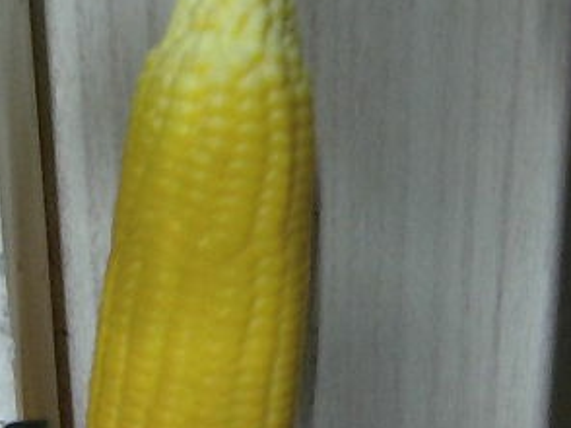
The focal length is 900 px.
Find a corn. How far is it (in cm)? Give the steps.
Position in the image: (210, 286)
Edge pixels: (113, 227), (314, 253)
Size in pixels = √((314 - 113)² + (253 - 227)²) = 203 px
Actual size ≈ 4.7 cm
Depth = focal length × actual size / size in pixels = 900 × 4.7 / 203 = 20.8 cm
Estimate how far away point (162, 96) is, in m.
0.195
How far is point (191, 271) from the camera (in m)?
0.191
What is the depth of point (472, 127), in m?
0.227
